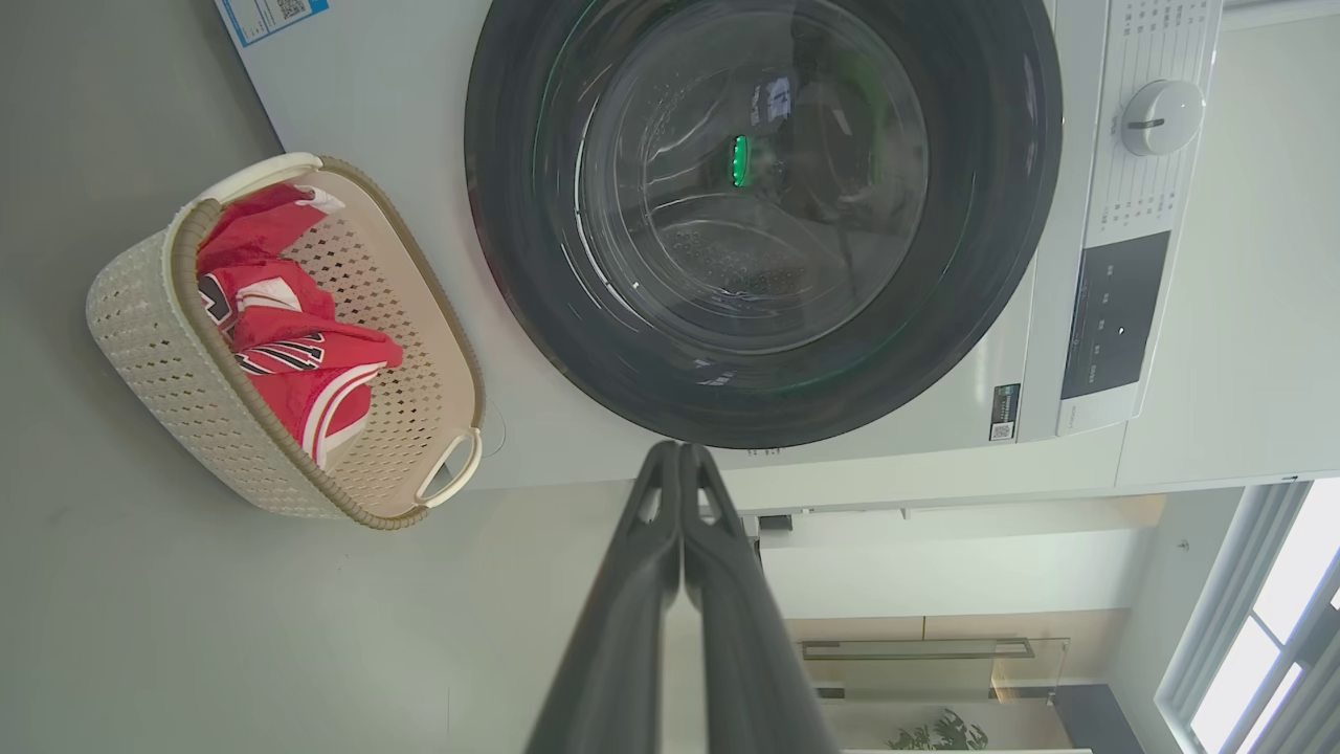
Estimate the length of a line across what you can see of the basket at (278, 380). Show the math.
Real span ≈ 24.3 cm
Edges: (188, 448), (429, 269)
Span in the image = √((429 − 188)² + (448 − 269)²) = 300 px
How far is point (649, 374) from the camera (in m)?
0.52
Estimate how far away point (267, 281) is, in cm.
39.0
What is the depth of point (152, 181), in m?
0.37
